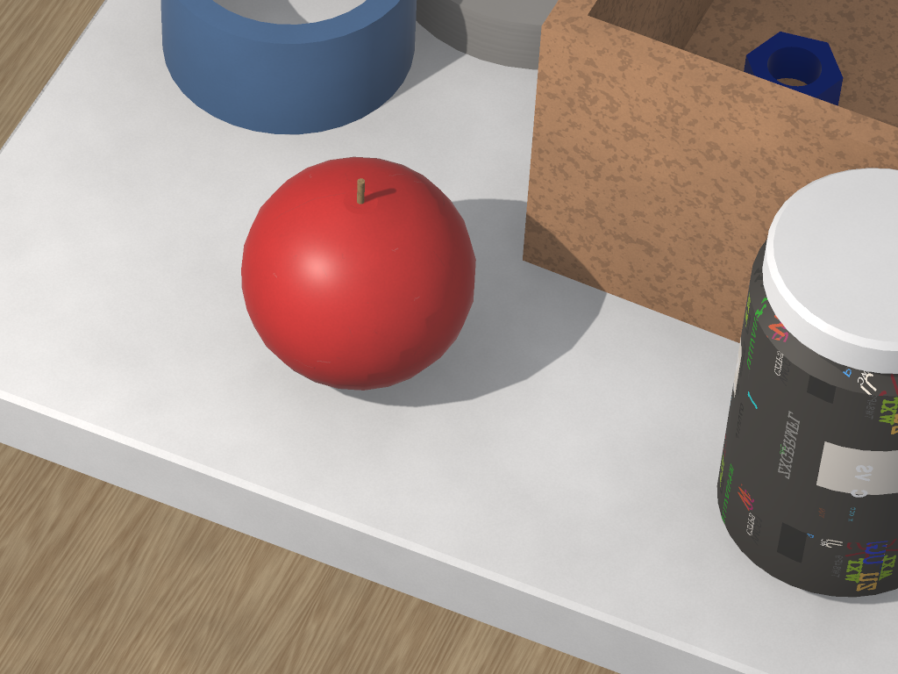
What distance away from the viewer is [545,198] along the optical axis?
1.228 metres

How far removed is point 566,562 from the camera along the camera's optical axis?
1174 millimetres

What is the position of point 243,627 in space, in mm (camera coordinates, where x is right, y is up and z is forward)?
(-131, -185, 2219)

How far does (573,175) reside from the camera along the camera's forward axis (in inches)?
47.76

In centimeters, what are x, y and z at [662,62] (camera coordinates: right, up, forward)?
(7.1, 9.1, 115.7)

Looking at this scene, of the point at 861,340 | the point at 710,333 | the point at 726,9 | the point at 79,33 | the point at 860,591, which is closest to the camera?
the point at 861,340

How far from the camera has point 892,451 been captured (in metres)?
1.101

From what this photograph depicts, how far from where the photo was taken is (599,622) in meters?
1.163

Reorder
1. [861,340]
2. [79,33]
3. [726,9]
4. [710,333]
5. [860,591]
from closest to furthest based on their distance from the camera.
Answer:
1. [861,340]
2. [860,591]
3. [710,333]
4. [726,9]
5. [79,33]

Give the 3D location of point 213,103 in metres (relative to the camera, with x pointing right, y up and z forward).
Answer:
(-0.087, 0.086, 1.292)

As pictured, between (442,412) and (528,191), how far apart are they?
0.278 ft

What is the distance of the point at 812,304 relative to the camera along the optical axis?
1.075m

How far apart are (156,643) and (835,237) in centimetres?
117.9

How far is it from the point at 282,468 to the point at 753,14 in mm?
281

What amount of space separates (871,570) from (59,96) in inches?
14.24

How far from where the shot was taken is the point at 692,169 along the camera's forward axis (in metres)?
1.183

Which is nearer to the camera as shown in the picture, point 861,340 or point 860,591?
point 861,340

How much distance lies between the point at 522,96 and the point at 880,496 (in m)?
0.262

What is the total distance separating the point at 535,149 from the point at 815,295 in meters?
0.166

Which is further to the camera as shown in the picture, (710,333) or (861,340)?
(710,333)

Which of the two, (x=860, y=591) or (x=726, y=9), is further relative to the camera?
(x=726, y=9)

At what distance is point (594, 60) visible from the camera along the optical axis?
3.827 ft

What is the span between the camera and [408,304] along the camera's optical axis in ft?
3.833
